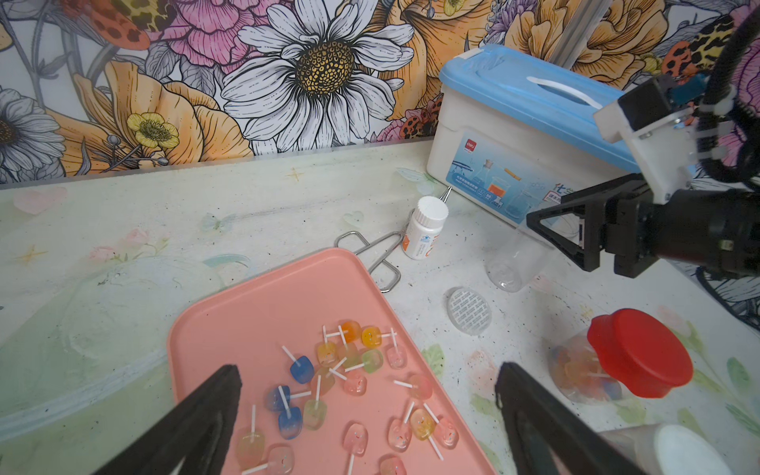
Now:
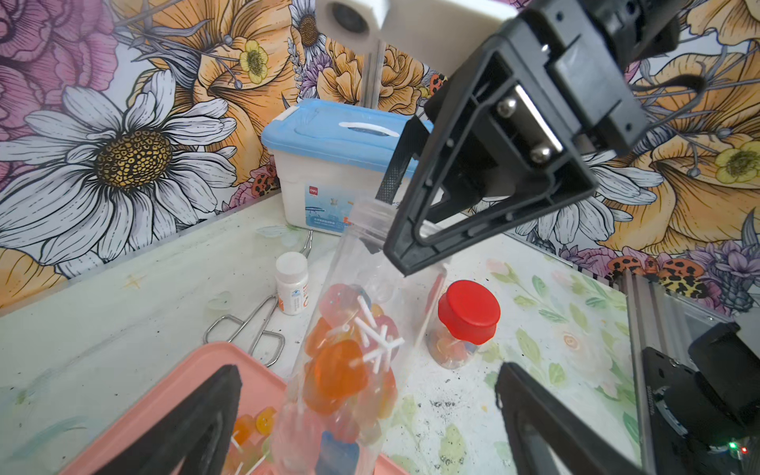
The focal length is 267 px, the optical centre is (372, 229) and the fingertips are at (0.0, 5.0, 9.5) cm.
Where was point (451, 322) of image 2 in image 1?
[606, 351]
